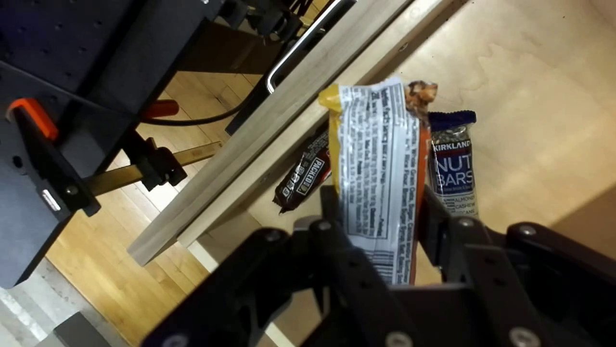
- Tell me whether the spot at column 253, row 78 is closer to the camera than the drawer at column 539, row 97.
= no
- What's the straight distance from the held wrapper at column 375, row 168 over to the drawer at column 539, row 97 (centimeters)? Digits only.
= 22.4
- Can you tell how far the held wrapper at column 375, row 168 is from the camera (centimeters)? Digits only.
= 14.5
- For this image, is the camera closer to the spot at column 103, row 252 or not, when compared with the spot at column 245, row 236?
= no
- Does the spot at column 12, row 245 fall at a range of less than 80 cm from the camera?
= yes
